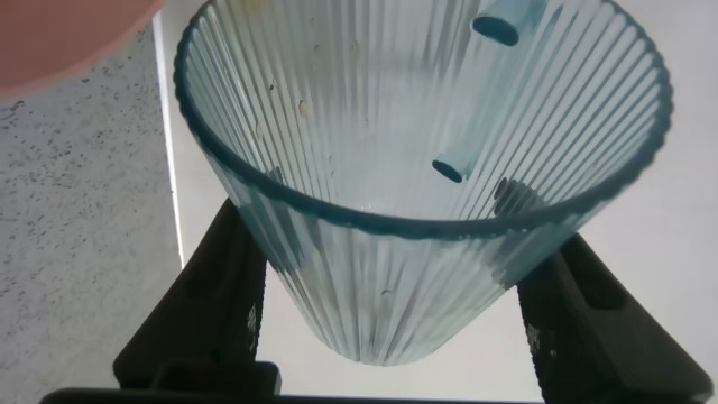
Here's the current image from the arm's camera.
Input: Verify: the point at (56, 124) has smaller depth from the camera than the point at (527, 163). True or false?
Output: false
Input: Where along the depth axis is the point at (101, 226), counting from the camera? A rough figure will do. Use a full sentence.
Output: Seen from the camera, the point at (101, 226) lies at a depth of 0.29 m.
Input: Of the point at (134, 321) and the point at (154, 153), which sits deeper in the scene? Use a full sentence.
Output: Checking the point at (134, 321) against the point at (154, 153), the farther from the camera turns out to be the point at (134, 321).
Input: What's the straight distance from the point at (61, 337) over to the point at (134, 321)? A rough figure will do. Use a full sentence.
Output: The real-world distance between the point at (61, 337) and the point at (134, 321) is approximately 0.13 m.
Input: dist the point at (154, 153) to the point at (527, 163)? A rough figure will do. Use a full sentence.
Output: As the crow flies, the point at (154, 153) to the point at (527, 163) is 0.29 m.
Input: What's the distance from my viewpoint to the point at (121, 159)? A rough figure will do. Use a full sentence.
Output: The camera is separated from the point at (121, 159) by 0.27 m.
